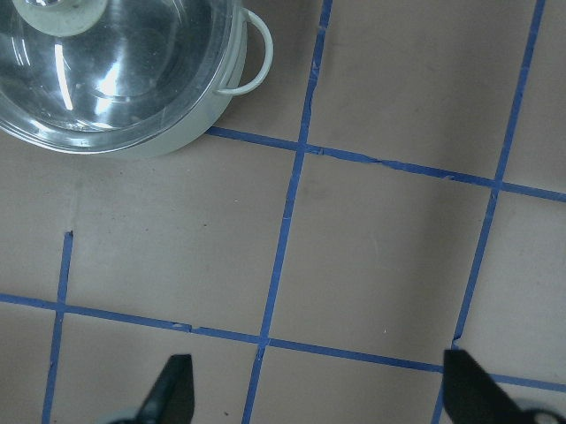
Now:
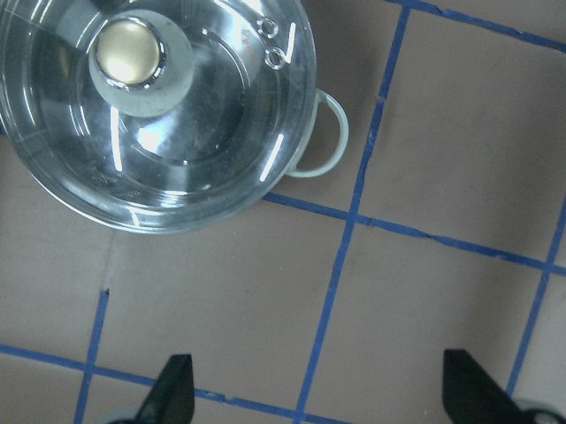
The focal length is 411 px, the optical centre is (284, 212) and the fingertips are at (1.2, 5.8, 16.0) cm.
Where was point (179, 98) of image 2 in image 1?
[97, 15]
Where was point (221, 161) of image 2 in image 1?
[163, 93]
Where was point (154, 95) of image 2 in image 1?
[72, 14]
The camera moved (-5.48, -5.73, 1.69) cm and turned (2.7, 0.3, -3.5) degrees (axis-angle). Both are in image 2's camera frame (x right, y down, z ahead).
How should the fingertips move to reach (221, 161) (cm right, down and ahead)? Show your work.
Match in image 1: (163, 93)
Lens distortion: small
Without the rotation = (163, 93) rotated by (-2.7, -0.3, 3.5) degrees = (169, 106)
Disparity in y = 106 − 161 = -55 px
Pixels from centre = 106 − 212 = -106 px
Depth = (focal length × move down − pixels from centre × move ahead) / disparity = (411 × (-5.73) − (-106) × 1.69) / (-55) = (-2355.03 − (-179.14)) / (-55) = -2175.89 / (-55) = 39.6 cm
Right of the camera = (x − centre x) × depth / focal length = (221 − 284) × 39.6 / 411 = -6.1 cm
Down from the camera = (y − centre y) × depth / focal length = (161 − 212) × 39.6 / 411 = -4.9 cm
Offset = (right, down, depth) − fingertips = (-6.1, -4.9, 39.6) − (1.2, 5.8, 16.0) = (-7.3, -10.7, 23.6) cm
Between the fingers? no
